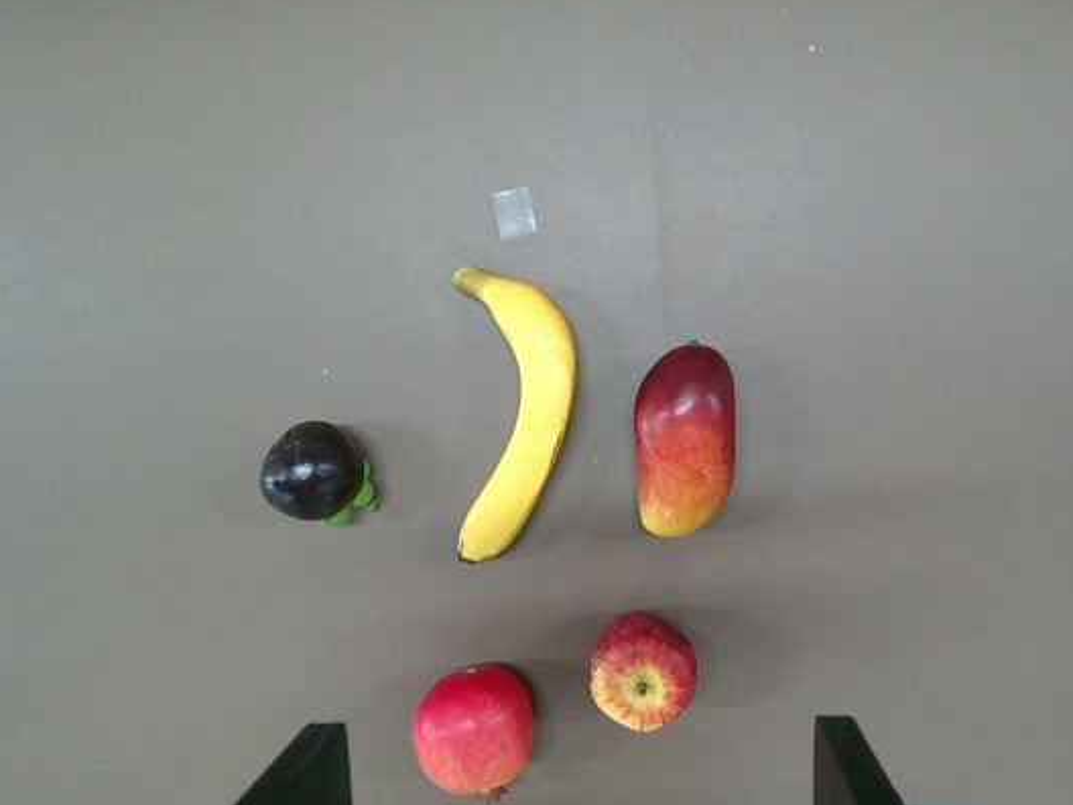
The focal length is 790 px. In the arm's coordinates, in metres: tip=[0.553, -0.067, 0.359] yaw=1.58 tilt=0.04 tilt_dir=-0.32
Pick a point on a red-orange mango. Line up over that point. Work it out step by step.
Red-orange mango: at (685, 440)
Going straight down, the gripper lands at: (629, 462)
Offset right in the picture: about 0.035 m
Offset up in the picture: about 0.021 m
Picture right, in the arm's axes = (cos(yaw), sin(yaw)) = (cos(1.58), sin(1.58)) = (-0.009, 1.000)
Picture up, in the arm's axes = (-sin(yaw), cos(yaw)) = (-1.000, -0.009)
Move = offset right * picture right + offset up * picture up = 0.035 * (-0.009, 1.000) + 0.021 * (-1.000, -0.009) = (-0.021, 0.035) m
Goal = tip + move = (0.553, -0.067) + (-0.021, 0.035) = (0.532, -0.032) m
Distance to move = sqrt((-0.021)^2 + 0.035^2) = 0.041 m
Already lined up (within 0.02 m)? 0.041 >= 0.02, so no
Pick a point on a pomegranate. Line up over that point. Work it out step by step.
Pomegranate: at (476, 728)
Going straight down, the gripper lands at: (629, 462)
Offset right in the picture: about -0.095 m
Offset up in the picture: about -0.155 m
Picture right, in the arm's axes = (cos(yaw), sin(yaw)) = (cos(1.58), sin(1.58)) = (-0.009, 1.000)
Picture up, in the arm's axes = (-sin(yaw), cos(yaw)) = (-1.000, -0.009)
Move = offset right * picture right + offset up * picture up = -0.095 * (-0.009, 1.000) + (-0.155) * (-1.000, -0.009) = (0.156, -0.094) m
Goal = tip + move = (0.553, -0.067) + (0.156, -0.094) = (0.709, -0.161) m
Distance to move = sqrt(0.156^2 + (-0.094)^2) = 0.182 m
Already lined up (within 0.02 m)? 0.182 >= 0.02, so no
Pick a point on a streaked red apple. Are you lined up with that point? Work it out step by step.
Streaked red apple: at (643, 673)
Going straight down, the gripper lands at: (629, 462)
Offset right in the picture: about 0.008 m
Offset up in the picture: about -0.122 m
Picture right, in the arm's axes = (cos(yaw), sin(yaw)) = (cos(1.58), sin(1.58)) = (-0.009, 1.000)
Picture up, in the arm's axes = (-sin(yaw), cos(yaw)) = (-1.000, -0.009)
Move = offset right * picture right + offset up * picture up = 0.008 * (-0.009, 1.000) + (-0.122) * (-1.000, -0.009) = (0.122, 0.009) m
Goal = tip + move = (0.553, -0.067) + (0.122, 0.009) = (0.675, -0.058) m
Distance to move = sqrt(0.122^2 + 0.009^2) = 0.122 m
Lined up (within 0.02 m)? 0.122 >= 0.02, so no
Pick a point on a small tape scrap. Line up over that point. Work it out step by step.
Small tape scrap: at (515, 214)
Going straight down, the gripper lands at: (629, 462)
Offset right in the picture: about -0.071 m
Offset up in the picture: about 0.162 m
Picture right, in the arm's axes = (cos(yaw), sin(yaw)) = (cos(1.58), sin(1.58)) = (-0.009, 1.000)
Picture up, in the arm's axes = (-sin(yaw), cos(yaw)) = (-1.000, -0.009)
Move = offset right * picture right + offset up * picture up = -0.071 * (-0.009, 1.000) + 0.162 * (-1.000, -0.009) = (-0.161, -0.072) m
Goal = tip + move = (0.553, -0.067) + (-0.161, -0.072) = (0.392, -0.139) m
Distance to move = sqrt((-0.161)^2 + (-0.072)^2) = 0.176 m
Already lined up (within 0.02 m)? 0.176 >= 0.02, so no
